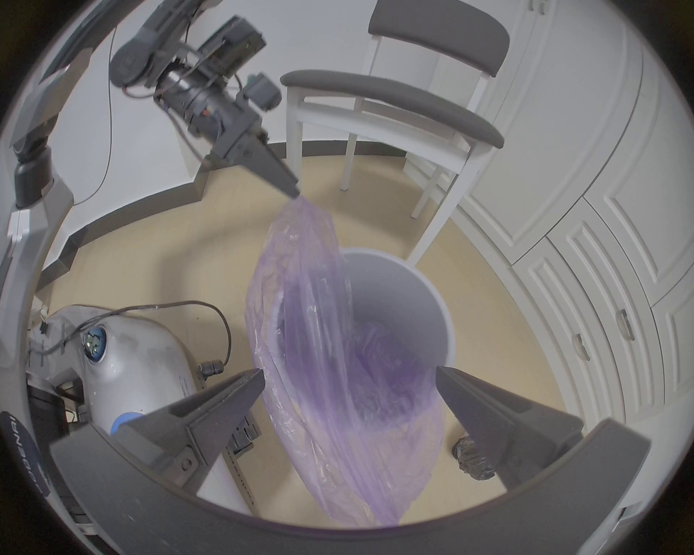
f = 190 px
(1) Estimate the camera's range to the spot at pixel 342,150.
A: 98 centimetres
B: 178 centimetres
C: 54 centimetres
Solution: A
(2) depth of the spot at pixel 266,418
A: 64 centimetres
B: 31 centimetres
C: 15 centimetres
Solution: B
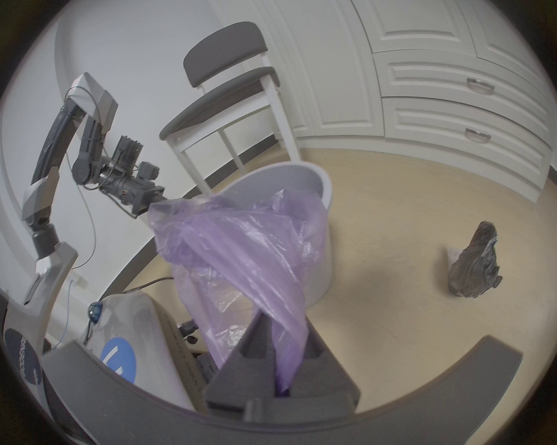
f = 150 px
(3) Estimate the camera's range to the spot at pixel 346,195.
A: 29 centimetres
B: 50 centimetres
C: 16 centimetres
Solution: B
(4) depth of the spot at pixel 390,190
A: 195 centimetres
B: 20 centimetres
C: 43 centimetres
D: 92 centimetres
Solution: C
